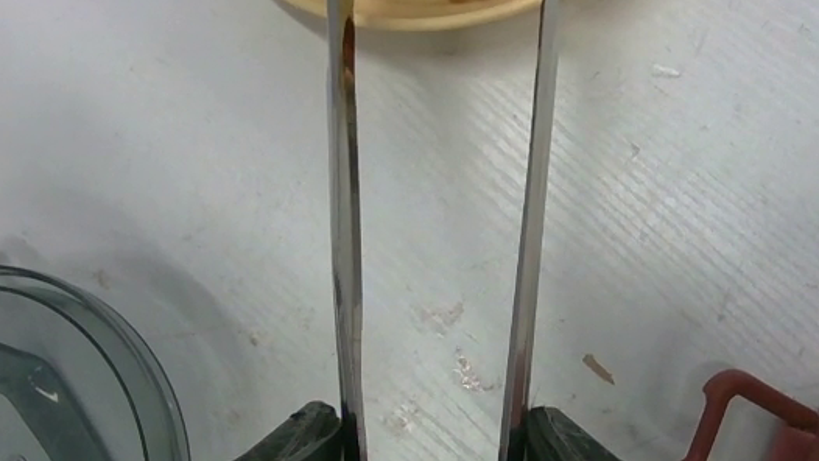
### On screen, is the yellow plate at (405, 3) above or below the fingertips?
Above

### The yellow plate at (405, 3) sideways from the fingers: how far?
Left 0.9 cm

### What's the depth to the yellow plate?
21.4 cm

